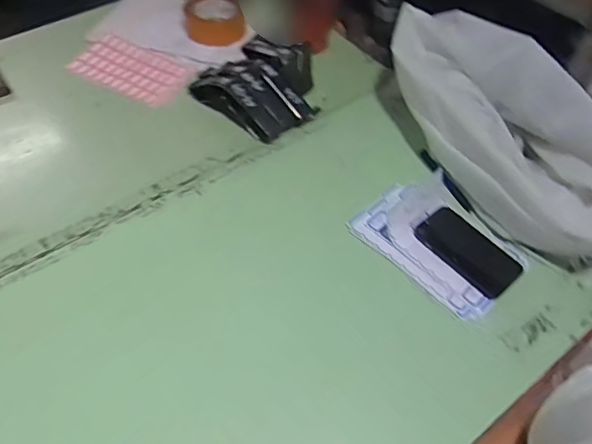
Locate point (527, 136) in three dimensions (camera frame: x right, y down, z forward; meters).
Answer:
(0.355, -0.132, 0.765)

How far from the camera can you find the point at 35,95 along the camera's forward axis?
35.54 inches

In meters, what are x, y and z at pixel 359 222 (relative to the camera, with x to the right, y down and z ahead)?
(0.093, 0.001, 0.732)

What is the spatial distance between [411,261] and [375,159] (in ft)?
0.68

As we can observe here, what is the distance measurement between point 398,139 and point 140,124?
444mm

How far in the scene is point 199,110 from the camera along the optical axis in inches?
34.49

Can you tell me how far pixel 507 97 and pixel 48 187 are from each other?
0.71 metres

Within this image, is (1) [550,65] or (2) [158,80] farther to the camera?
(2) [158,80]

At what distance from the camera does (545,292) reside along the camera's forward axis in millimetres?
663

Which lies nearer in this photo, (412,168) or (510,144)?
(510,144)

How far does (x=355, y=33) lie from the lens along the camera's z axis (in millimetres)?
1092

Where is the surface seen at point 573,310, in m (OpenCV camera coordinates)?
(0.363, 0.116, 0.646)

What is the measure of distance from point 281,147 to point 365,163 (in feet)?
0.46

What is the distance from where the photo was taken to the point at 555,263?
0.69 meters

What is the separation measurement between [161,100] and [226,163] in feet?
0.62

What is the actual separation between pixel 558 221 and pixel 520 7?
0.32 metres

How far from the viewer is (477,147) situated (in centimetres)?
68.3

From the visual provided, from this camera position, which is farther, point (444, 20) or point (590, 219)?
point (444, 20)

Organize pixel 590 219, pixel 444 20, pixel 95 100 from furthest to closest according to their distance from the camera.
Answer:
pixel 95 100
pixel 444 20
pixel 590 219

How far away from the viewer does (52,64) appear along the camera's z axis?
95.4cm

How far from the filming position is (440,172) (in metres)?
0.78

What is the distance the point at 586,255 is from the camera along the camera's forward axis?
26.14 inches

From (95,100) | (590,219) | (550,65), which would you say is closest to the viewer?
(590,219)
